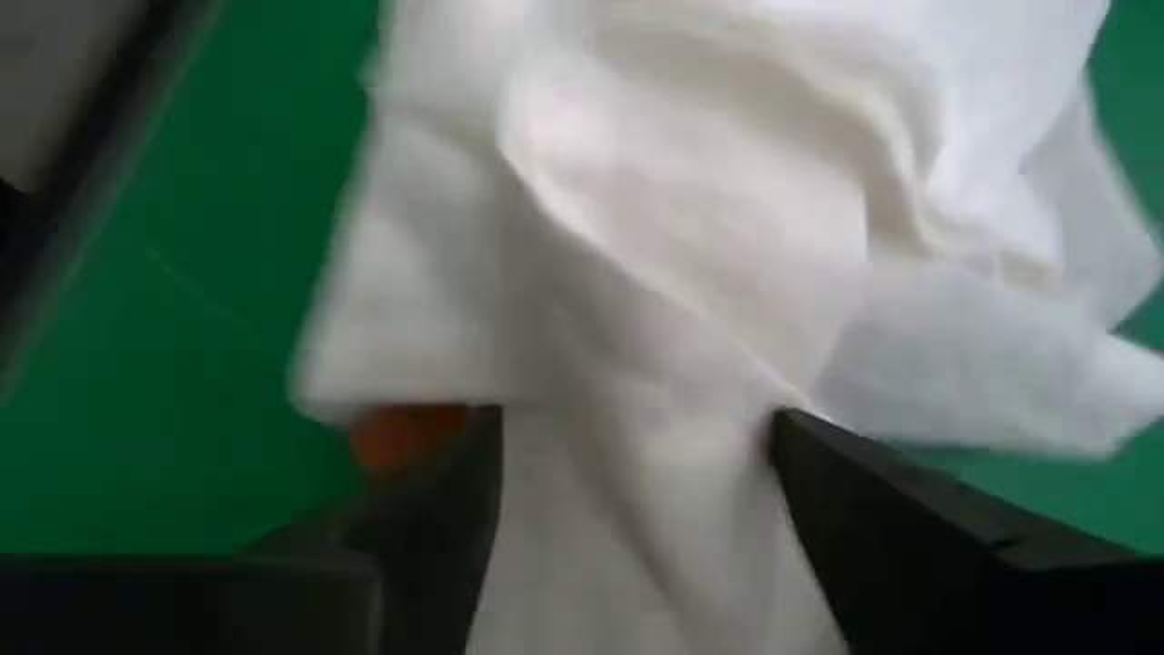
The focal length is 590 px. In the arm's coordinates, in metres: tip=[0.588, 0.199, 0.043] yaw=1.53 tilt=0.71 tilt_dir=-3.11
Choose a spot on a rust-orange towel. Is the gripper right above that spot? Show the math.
Rust-orange towel: pixel (404, 433)
Going straight down, the gripper lands at: (647, 431)
Gap right in the picture ≈ -0.048 m
Gap up in the picture ≈ 0.001 m
Picture right, in the arm's axes = (cos(yaw), sin(yaw)) = (cos(1.53), sin(1.53)) = (0.041, 0.999)
Picture up, in the arm's axes = (-sin(yaw), cos(yaw)) = (-0.999, 0.041)
Move = gap right * picture right + gap up * picture up = -0.048 * (0.041, 0.999) + 0.001 * (-0.999, 0.041) = (-0.003, -0.048) m
New position = tip + move = (0.588, 0.199) + (-0.003, -0.048) = (0.585, 0.151) m
Length of the move = sqrt((-0.003)^2 + (-0.048)^2) = 0.048 m
Lined up (within 0.02 m)? 0.048 >= 0.02, so no
